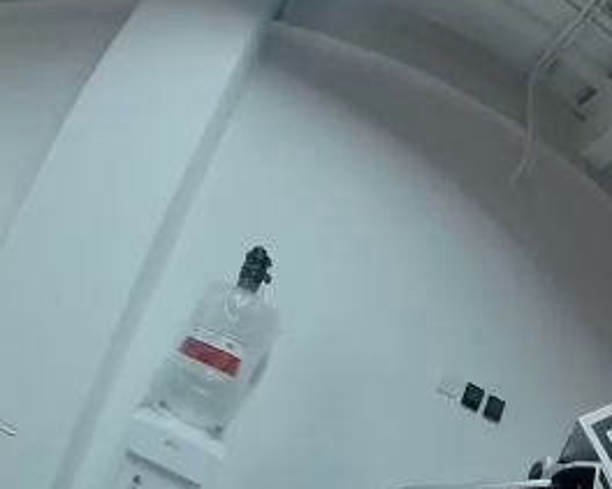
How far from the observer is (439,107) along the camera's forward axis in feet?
6.110

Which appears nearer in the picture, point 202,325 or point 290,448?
point 202,325

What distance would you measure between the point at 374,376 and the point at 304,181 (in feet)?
2.651

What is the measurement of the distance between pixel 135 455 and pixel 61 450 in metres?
0.274

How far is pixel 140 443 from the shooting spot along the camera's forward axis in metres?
0.785

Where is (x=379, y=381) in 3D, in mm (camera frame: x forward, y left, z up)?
(1319, -297, -489)

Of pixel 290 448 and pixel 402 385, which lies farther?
pixel 402 385

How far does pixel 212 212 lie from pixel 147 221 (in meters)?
0.357

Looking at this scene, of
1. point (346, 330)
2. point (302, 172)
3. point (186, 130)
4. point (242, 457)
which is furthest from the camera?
point (302, 172)

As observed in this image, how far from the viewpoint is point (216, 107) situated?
1323 mm

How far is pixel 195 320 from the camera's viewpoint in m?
1.044

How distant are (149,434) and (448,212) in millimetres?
1486

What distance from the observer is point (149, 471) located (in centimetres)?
76.9

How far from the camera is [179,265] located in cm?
130.5

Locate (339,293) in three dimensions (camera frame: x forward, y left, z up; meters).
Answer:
(1.401, -0.130, -0.179)

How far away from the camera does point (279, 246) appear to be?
141.5cm

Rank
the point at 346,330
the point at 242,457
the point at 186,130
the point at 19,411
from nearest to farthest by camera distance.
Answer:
1. the point at 19,411
2. the point at 242,457
3. the point at 186,130
4. the point at 346,330

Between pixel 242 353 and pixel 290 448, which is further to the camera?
pixel 290 448

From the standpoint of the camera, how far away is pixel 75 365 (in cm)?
86.3

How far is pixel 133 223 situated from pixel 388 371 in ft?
3.492

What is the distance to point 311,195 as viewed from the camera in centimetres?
152.4

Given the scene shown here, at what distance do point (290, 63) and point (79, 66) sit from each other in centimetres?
101.9

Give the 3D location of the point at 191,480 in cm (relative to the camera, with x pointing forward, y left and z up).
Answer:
(78.9, 28.0, -65.0)
